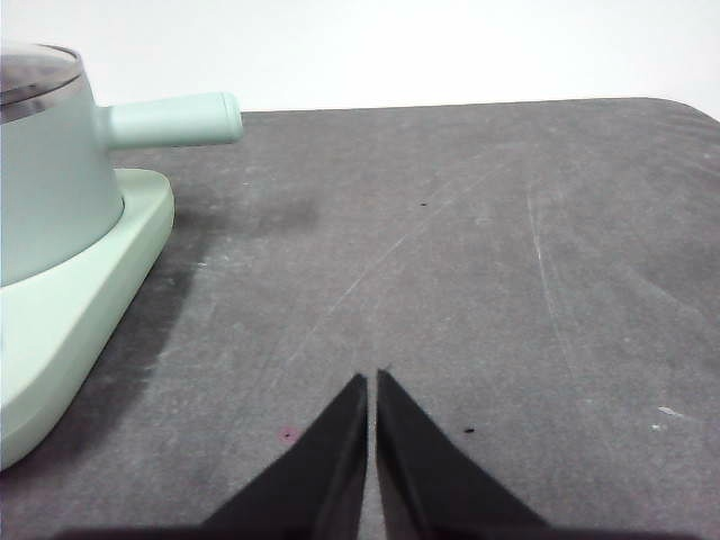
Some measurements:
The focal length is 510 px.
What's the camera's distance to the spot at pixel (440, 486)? around 7.5 centimetres
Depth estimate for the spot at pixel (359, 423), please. around 9.7 centimetres
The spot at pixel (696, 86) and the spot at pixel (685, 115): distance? around 7.1 centimetres
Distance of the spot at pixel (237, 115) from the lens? around 31.5 centimetres
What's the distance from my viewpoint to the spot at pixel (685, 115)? around 64.2 centimetres
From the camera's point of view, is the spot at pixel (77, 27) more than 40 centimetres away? yes
